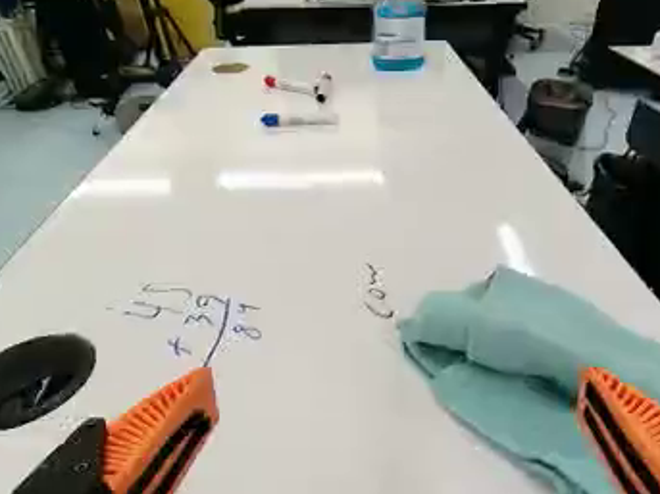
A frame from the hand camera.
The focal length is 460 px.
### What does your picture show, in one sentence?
It shows a white table with writing on its surface, a teal cloth, a few markers and a bottle of blue liquid.

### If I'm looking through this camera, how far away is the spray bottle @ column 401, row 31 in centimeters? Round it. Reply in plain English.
In this image, the depth of the spray bottle @ column 401, row 31 is roughly 93 cm.

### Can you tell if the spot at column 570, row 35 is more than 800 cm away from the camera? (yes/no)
no

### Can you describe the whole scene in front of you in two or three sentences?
I'm looking along a glossy white table with handwriting on it, including a sum, and a teal cloth lying on the right. Farther along there are some markers and a clear bottle of blue liquid. My orange and black gripper fingers show at the bottom, and dark furniture and equipment stand around the table.

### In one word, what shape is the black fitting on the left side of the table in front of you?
Round

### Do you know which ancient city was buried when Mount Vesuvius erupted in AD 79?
Pompeii

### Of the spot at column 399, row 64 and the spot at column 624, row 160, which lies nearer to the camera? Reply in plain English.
Of the spot at column 399, row 64 and the spot at column 624, row 160, nearest the camera position is the spot at column 399, row 64.

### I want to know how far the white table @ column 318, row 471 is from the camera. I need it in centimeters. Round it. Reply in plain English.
The picture puts the white table @ column 318, row 471 at a depth of 27 cm.

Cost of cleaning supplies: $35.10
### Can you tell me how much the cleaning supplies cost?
The cleaning supplies cost $35.10.

